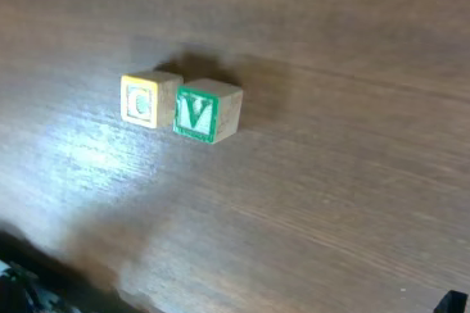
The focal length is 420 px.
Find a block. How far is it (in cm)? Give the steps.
Pixel: (208, 99)
Edges: (178, 106), (239, 116)
Span in pixels = sqrt((239 - 178)**2 + (116 - 106)**2) = 62 px
Actual span ~ 3.8 cm
Distance = focal length * actual span / span in pixels = 420 * 3.8 / 62 = 25.7 cm
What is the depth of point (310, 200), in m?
0.261
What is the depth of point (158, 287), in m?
0.374
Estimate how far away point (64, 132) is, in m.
0.372
